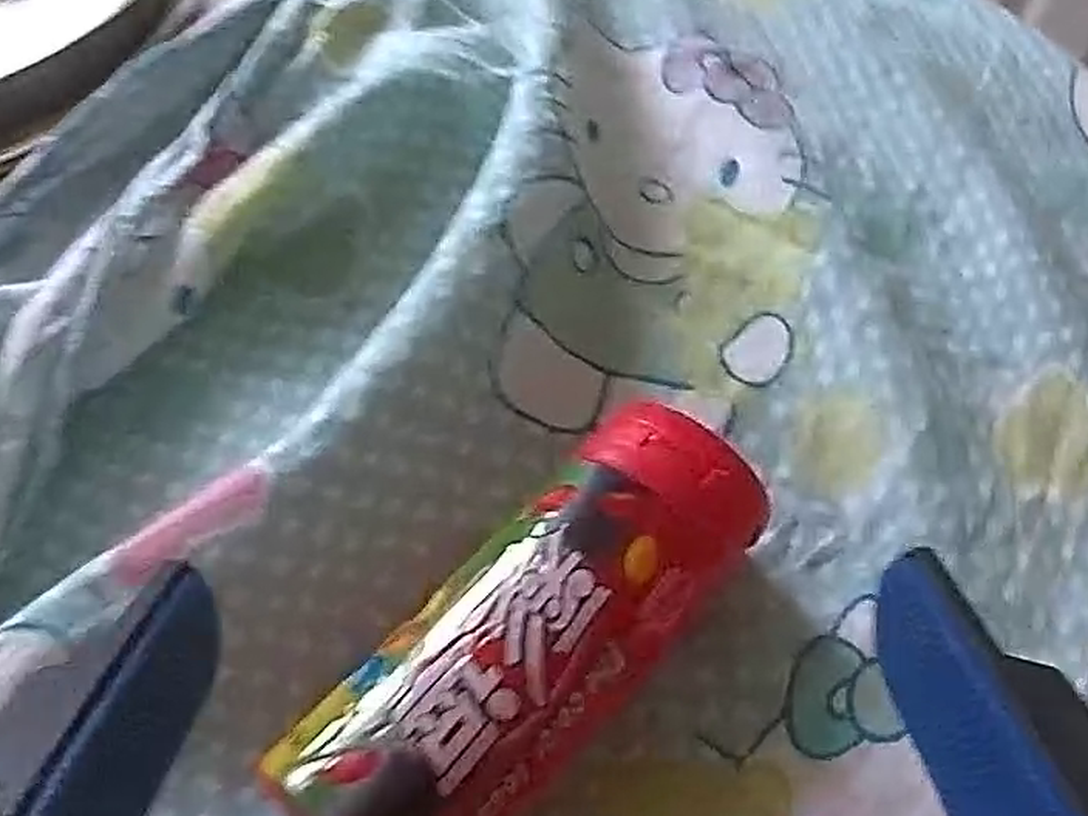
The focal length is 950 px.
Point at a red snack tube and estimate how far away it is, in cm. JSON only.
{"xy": [513, 663], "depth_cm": 13.4}
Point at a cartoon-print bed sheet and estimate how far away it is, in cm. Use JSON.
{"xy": [581, 127], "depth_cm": 22.8}
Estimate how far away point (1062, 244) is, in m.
0.223
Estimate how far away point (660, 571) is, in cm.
14.5
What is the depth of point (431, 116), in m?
0.222
